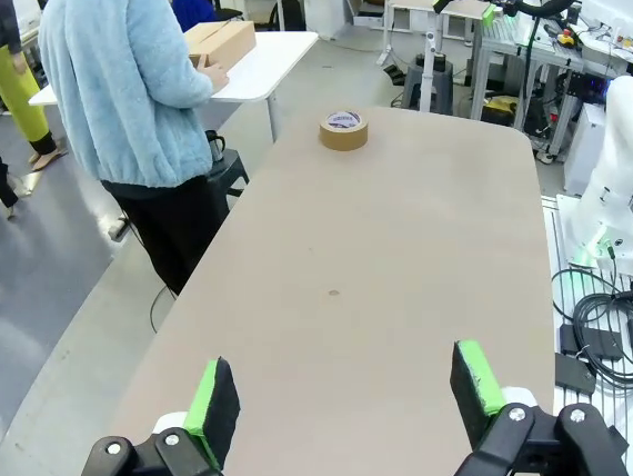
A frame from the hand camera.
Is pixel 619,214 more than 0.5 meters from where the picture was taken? yes
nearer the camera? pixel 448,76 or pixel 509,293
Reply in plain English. Weighing pixel 448,76 against pixel 509,293 for camera distance, the nearer is pixel 509,293.
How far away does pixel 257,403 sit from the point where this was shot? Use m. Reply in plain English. Looking through the camera, pixel 257,403 is about 0.503 meters away.
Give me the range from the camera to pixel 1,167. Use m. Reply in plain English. In camera coordinates, pixel 1,167 has a depth of 2.065 meters.
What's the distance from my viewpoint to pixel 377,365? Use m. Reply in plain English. Along the camera's viewing axis, pixel 377,365 is 0.530 meters out.
